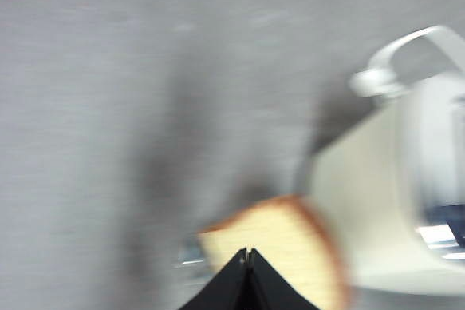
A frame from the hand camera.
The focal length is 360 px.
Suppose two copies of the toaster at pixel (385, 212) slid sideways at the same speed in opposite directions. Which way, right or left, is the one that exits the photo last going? Left
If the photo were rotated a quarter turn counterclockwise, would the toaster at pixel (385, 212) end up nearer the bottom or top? Top
